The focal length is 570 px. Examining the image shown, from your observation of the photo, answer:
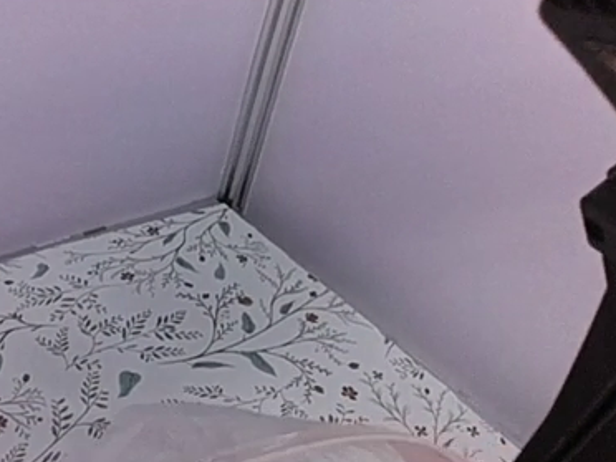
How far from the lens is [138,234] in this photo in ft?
2.069

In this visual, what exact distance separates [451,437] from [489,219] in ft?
0.742

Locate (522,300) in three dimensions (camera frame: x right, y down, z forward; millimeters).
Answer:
(227, 71, 565)

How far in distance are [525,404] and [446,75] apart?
36.7cm

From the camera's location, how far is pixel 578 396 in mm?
110

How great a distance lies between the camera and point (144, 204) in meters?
0.676

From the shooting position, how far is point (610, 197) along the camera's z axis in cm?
13.4

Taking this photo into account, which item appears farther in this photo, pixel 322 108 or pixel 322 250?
pixel 322 250

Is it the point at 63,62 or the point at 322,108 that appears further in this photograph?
the point at 322,108

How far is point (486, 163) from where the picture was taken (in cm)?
56.0

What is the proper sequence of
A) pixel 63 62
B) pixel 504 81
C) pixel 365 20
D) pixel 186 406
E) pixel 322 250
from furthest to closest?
1. pixel 322 250
2. pixel 365 20
3. pixel 504 81
4. pixel 63 62
5. pixel 186 406

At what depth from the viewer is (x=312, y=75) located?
2.201ft

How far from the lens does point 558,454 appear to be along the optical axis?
10.7 cm

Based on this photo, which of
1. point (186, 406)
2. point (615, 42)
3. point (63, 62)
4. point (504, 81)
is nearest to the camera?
point (615, 42)

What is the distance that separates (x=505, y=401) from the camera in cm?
58.9

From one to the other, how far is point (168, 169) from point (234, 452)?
37.6 centimetres

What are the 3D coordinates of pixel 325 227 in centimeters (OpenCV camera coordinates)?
(2.2, -0.4, 71.0)

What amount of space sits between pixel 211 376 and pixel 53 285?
0.184 m

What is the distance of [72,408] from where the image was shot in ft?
1.351

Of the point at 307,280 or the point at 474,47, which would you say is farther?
the point at 307,280

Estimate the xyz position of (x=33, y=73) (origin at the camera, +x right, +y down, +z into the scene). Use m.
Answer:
(-0.253, -0.149, 0.470)

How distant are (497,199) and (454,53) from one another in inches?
6.16

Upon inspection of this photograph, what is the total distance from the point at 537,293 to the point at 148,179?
462mm
